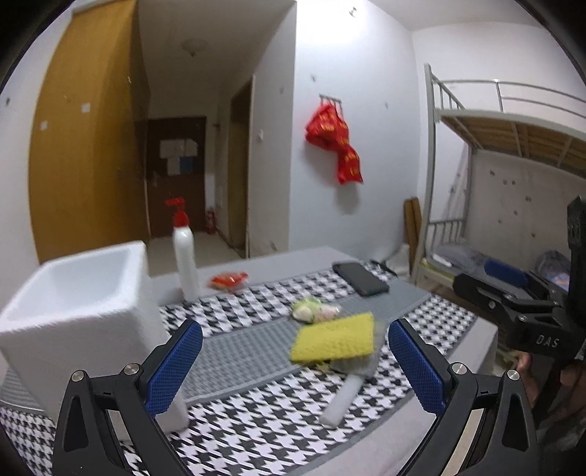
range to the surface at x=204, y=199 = 3.605 meters
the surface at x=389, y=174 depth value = 1.892 meters
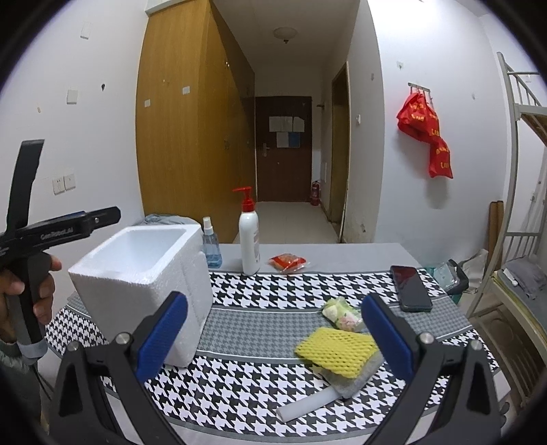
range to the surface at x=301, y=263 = 0.496 meters
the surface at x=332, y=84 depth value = 2.243 meters
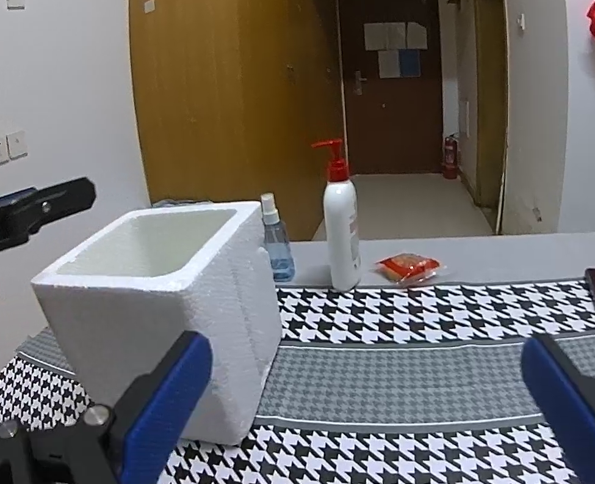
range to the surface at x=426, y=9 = 3.117 meters
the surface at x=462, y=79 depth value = 3.051 meters
